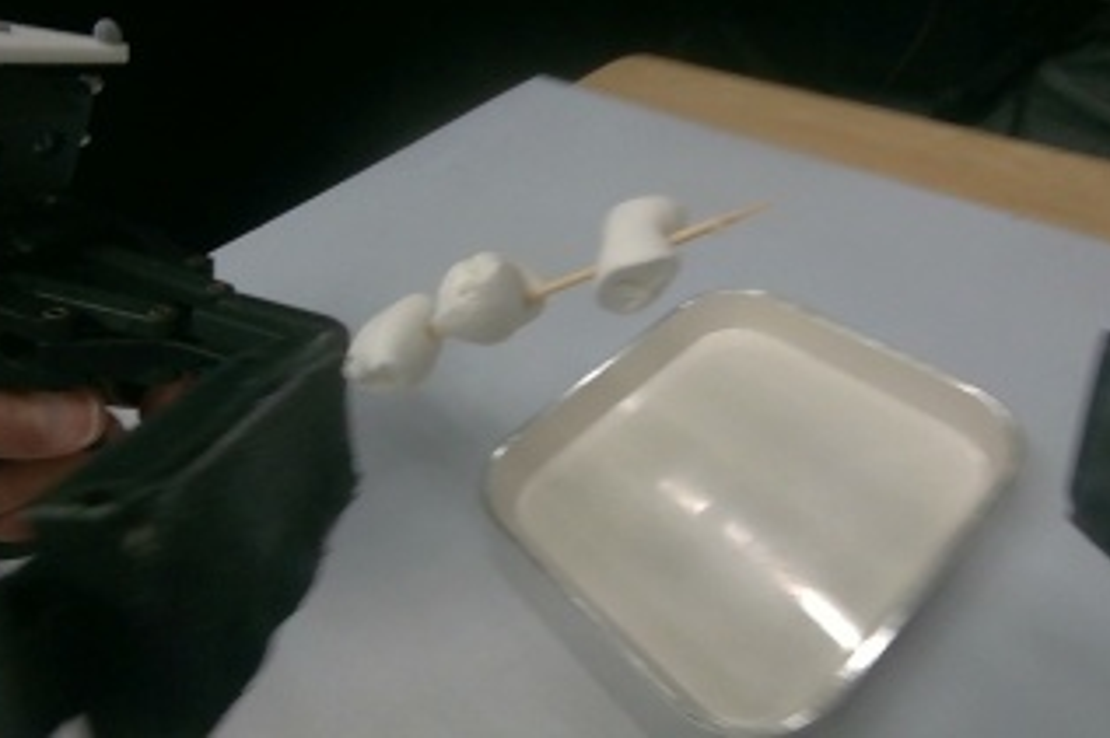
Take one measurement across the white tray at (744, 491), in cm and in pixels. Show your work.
True size ≈ 14.7 cm
Edges: (609, 632), (892, 350)
Apparent size = sqrt((892 - 609)^2 + (632 - 350)^2) = 400 px
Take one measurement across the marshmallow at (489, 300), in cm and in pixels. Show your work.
True size ≈ 2.1 cm
Edges: (481, 340), (499, 258)
Apparent size = sqrt((499 - 481)^2 + (340 - 258)^2) = 84 px
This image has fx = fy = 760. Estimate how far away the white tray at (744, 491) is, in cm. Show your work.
Distance from the camera = focal length * true size / apparent size = 760 * 14.7 / 400 = 27.9 cm
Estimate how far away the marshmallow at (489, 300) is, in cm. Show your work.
Distance from the camera = focal length * true size / apparent size = 760 * 2.1 / 84 = 19.0 cm
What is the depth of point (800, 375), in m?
0.32
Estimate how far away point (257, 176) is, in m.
1.06
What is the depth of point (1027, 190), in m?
0.41
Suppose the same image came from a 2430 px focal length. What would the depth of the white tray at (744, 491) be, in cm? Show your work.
Distance from the camera = focal length * true size / apparent size = 2430 * 14.7 / 400 = 89.3 cm
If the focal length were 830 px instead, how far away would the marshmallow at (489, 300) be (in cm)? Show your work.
Distance from the camera = focal length * true size / apparent size = 830 * 2.1 / 84 = 20.8 cm
